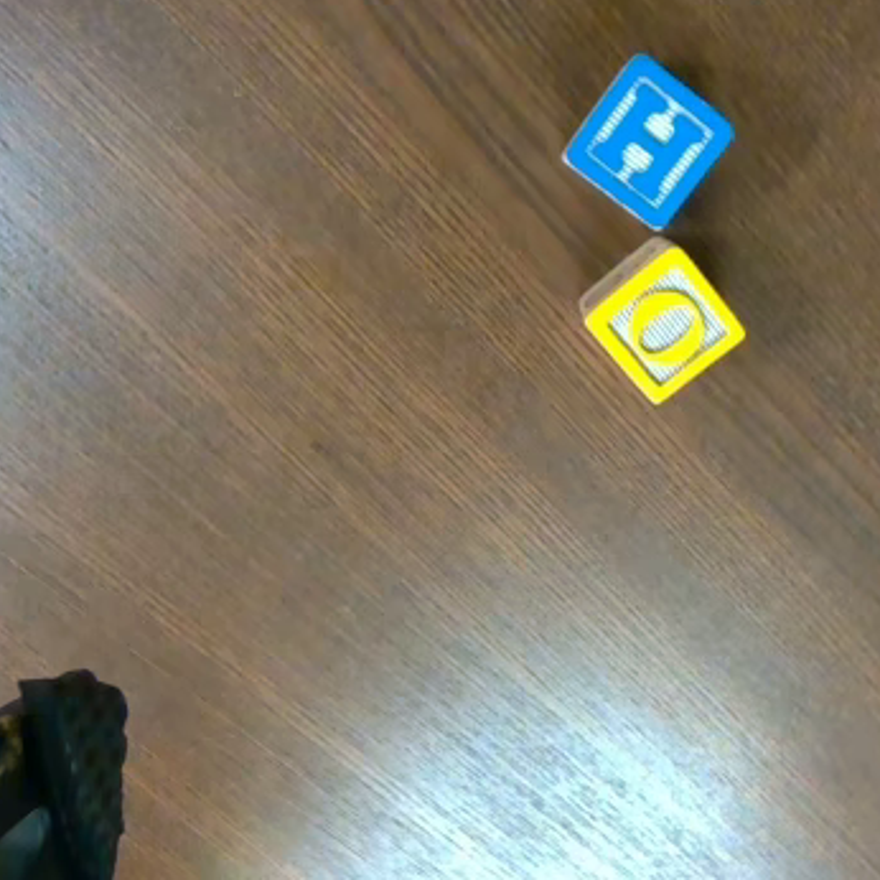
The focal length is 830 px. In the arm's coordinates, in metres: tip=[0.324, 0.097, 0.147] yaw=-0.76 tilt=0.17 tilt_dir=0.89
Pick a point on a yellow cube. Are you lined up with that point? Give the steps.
Yellow cube: at (660, 319)
Spot straight below the gripper: (533, 386)
Gap right in the picture ≈ 0.032 m
Gap up in the picture ≈ 0.026 m
Picture right, in the arm's axes = (cos(yaw), sin(yaw)) = (cos(-0.76), sin(-0.76)) = (0.725, -0.689)
Picture up, in the arm's axes = (-sin(yaw), cos(yaw)) = (0.689, 0.725)
Move = gap right × picture right + gap up × picture up = 0.032 × (0.725, -0.689) + 0.026 × (0.689, 0.725) = (0.041, -0.003) m
New position = tip + move = (0.324, 0.097) + (0.041, -0.003) = (0.365, 0.094) m
Distance to move = √(0.041² + (-0.003)²) = 0.041 m
Lined up (within 0.02 m)? 0.041 ≥ 0.02, so no
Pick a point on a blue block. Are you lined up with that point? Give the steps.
Blue block: at (654, 138)
Spot straight below the gripper: (533, 386)
Gap right in the picture ≈ 0.028 m
Gap up in the picture ≈ 0.069 m
Picture right, in the arm's axes = (cos(yaw), sin(yaw)) = (cos(-0.76), sin(-0.76)) = (0.725, -0.689)
Picture up, in the arm's axes = (-sin(yaw), cos(yaw)) = (0.689, 0.725)
Move = gap right × picture right + gap up × picture up = 0.028 × (0.725, -0.689) + 0.069 × (0.689, 0.725) = (0.068, 0.031) m
New position = tip + move = (0.324, 0.097) + (0.068, 0.031) = (0.392, 0.128) m
Distance to move = √(0.068² + 0.031²) = 0.075 m
Lined up (within 0.02 m)? 0.075 ≥ 0.02, so no
